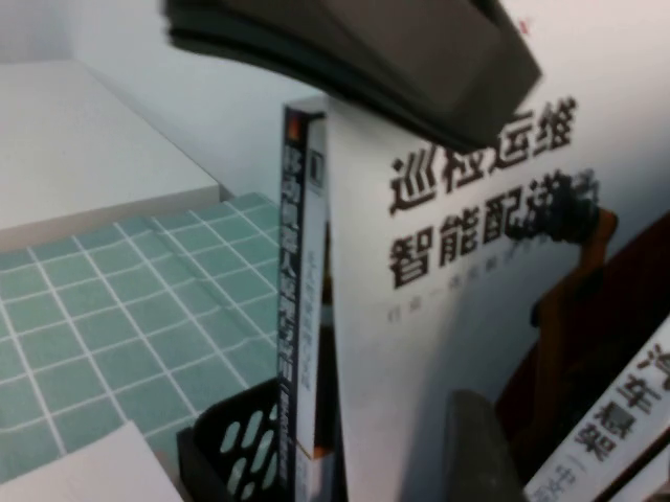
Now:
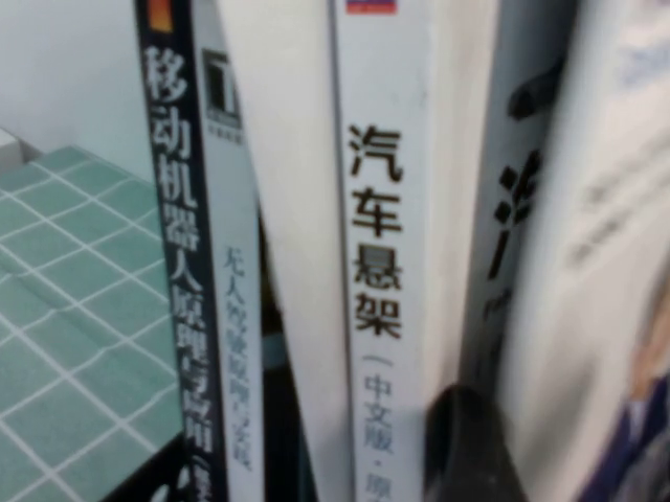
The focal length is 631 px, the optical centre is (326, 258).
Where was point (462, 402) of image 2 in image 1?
on the gripper
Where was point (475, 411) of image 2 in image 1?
on the gripper
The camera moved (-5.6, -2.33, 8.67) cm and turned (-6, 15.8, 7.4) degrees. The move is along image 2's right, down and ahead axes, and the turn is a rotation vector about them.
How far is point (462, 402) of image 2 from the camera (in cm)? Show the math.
Same point in image 1: it moves with the camera, so can't triangulate
Estimated depth ≈ 10.4 cm
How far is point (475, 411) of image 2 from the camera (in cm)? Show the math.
Same point in image 1: it moves with the camera, so can't triangulate
Estimated depth ≈ 10.1 cm
